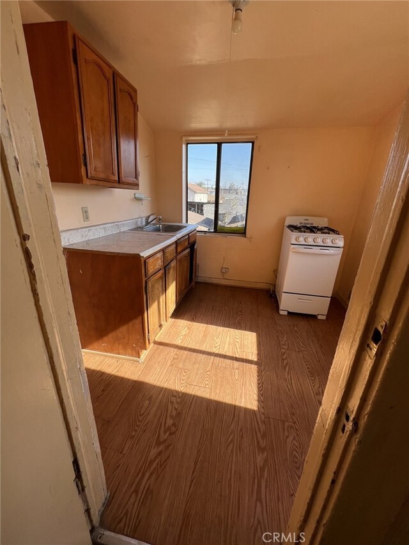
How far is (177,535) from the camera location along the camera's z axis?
2.82ft

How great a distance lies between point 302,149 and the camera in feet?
8.65

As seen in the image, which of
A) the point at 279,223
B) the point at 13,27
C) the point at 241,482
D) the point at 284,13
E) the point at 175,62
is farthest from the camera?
the point at 279,223

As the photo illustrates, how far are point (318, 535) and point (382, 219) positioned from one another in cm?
71

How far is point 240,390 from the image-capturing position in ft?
4.97

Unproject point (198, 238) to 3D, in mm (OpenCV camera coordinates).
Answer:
(-92, -513, 3184)

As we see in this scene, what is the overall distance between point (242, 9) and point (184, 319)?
2.46m

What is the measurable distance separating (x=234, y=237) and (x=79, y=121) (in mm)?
2212

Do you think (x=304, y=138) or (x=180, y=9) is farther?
(x=304, y=138)

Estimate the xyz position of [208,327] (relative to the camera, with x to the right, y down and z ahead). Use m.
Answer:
(0.04, 0.59, 2.26)

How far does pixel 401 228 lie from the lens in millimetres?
325

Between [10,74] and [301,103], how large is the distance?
264cm

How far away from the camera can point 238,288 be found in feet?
10.7

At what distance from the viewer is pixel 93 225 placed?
190 centimetres

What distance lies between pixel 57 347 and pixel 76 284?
119 centimetres

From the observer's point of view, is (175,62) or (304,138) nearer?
(175,62)

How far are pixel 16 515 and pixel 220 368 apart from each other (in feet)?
4.58

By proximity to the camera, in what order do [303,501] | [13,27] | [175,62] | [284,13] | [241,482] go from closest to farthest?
[13,27], [303,501], [241,482], [284,13], [175,62]

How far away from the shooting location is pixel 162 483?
1.01 metres

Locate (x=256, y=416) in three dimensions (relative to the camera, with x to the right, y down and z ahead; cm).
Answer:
(33, 92, 134)

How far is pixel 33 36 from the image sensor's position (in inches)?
46.1

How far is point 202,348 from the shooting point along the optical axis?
6.35ft

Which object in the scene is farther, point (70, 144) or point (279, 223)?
point (279, 223)
